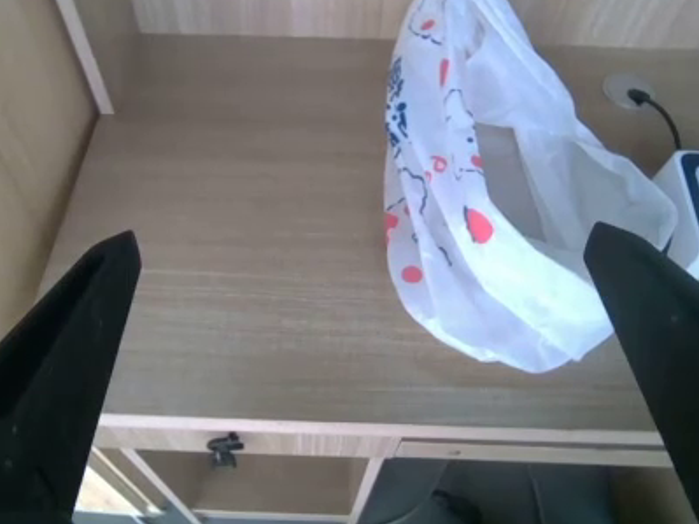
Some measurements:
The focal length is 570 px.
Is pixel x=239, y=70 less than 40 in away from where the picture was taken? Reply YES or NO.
YES
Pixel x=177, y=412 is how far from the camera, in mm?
approximately 413 mm
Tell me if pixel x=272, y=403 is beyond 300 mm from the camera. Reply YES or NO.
YES
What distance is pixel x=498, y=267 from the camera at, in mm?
approximately 415 mm
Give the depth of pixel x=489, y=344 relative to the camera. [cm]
approximately 42 cm
